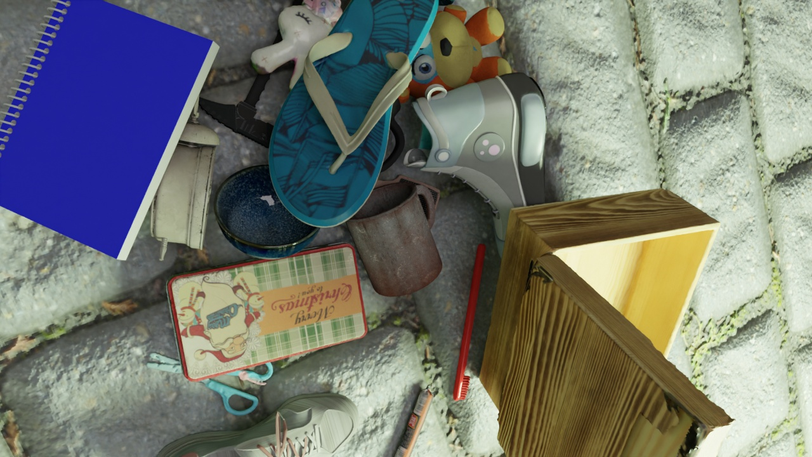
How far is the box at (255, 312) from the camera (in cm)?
64.3
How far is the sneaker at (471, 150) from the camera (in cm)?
69.7
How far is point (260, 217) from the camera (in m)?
0.59
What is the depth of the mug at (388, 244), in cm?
67.9
